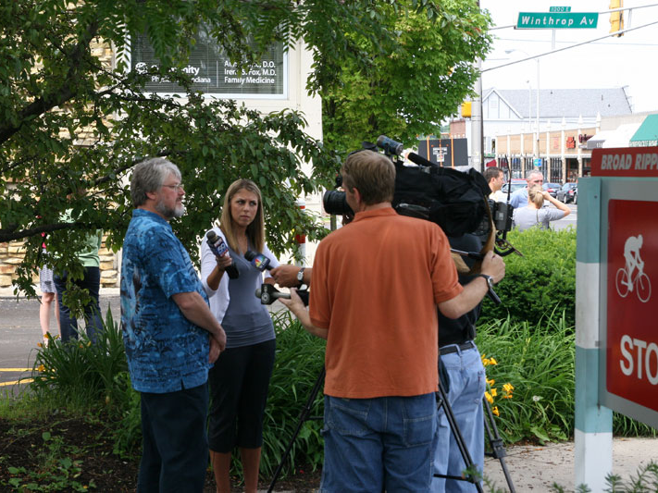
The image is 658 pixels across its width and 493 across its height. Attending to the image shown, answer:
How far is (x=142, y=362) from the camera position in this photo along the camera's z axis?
3.93 m

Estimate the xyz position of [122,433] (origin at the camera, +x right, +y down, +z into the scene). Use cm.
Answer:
(-134, 121, 548)

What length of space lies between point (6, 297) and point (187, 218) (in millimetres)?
11543

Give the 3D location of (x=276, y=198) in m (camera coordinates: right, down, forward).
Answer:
(-0.33, -0.30, 5.25)

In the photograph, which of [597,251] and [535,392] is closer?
[597,251]

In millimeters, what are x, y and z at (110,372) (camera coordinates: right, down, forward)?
(-1611, 929, 6240)

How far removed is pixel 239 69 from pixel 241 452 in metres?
2.73

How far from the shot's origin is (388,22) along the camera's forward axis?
5.15 metres

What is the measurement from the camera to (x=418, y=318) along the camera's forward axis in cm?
327

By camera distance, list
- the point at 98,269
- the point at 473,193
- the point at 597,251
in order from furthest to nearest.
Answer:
the point at 98,269
the point at 473,193
the point at 597,251

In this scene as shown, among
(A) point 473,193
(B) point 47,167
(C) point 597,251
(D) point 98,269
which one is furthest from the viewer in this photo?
(D) point 98,269

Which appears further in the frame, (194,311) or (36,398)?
(36,398)

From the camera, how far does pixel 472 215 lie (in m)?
3.70

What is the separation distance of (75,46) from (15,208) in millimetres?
1115

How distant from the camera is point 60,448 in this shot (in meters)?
5.39

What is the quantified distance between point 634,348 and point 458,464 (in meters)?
1.60

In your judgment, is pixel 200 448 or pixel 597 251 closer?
pixel 597 251

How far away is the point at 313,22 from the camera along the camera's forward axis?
4496mm

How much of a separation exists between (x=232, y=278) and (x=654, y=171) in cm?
261

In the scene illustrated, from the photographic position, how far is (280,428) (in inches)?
211

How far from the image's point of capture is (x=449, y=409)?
12.3ft

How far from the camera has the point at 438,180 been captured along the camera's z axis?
12.2 ft

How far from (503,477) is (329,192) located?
8.29 ft
